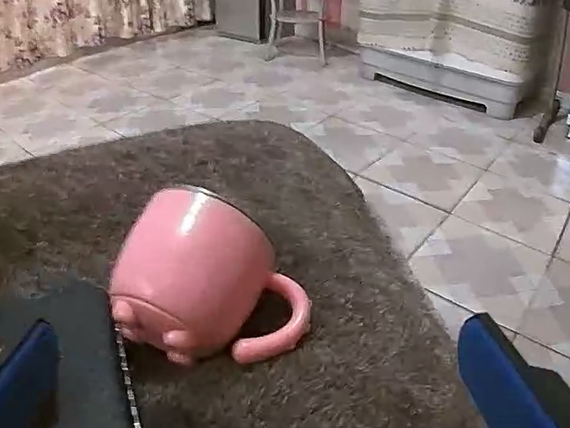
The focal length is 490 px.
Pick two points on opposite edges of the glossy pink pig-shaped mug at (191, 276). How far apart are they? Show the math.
Real size ≈ 10.5 cm
Opposite edges: (124, 244), (306, 332)
Apparent size = √((306 - 124)² + (332 - 244)²) = 202 px
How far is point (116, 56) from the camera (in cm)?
254.4
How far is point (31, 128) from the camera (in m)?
1.773
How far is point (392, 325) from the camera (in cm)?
26.1
